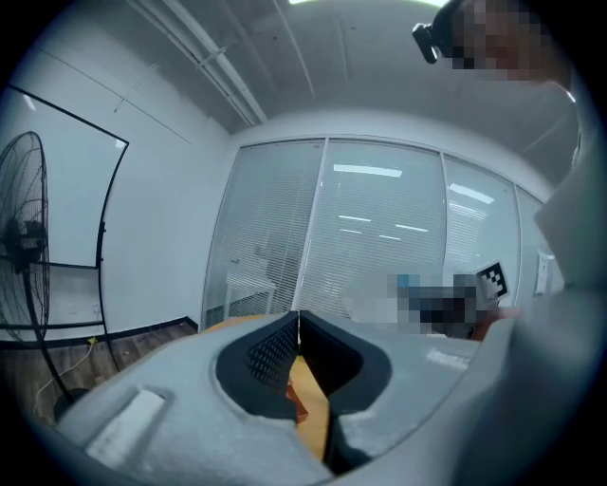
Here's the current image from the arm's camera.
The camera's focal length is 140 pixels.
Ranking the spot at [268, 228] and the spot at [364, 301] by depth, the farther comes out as the spot at [268, 228].
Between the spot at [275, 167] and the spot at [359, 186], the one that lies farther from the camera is the spot at [275, 167].
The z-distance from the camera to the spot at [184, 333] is one hundred twenty-five centimetres.
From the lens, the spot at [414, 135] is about one hundred centimetres away.
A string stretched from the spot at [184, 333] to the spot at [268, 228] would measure one hundred sixty-seven centimetres.
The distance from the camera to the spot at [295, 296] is one hundred fifteen centimetres.
